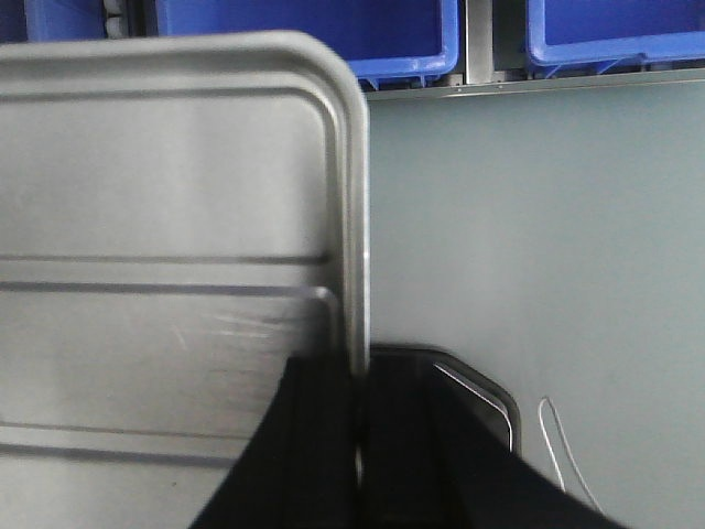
- distance camera to the silver tray at pixel <164, 197>: 13.4 cm
- depth at pixel <234, 425>: 14.5 cm
- Euclidean the silver tray at pixel <164, 197>–pixel <130, 265>: 2.0 cm
- closer to viewer pixel <492, 215> vs pixel <392, 168>: pixel <492, 215>
- viewer distance to pixel <404, 462>: 8.4 cm
- pixel <130, 265> depth from viewpoint: 13.8 cm
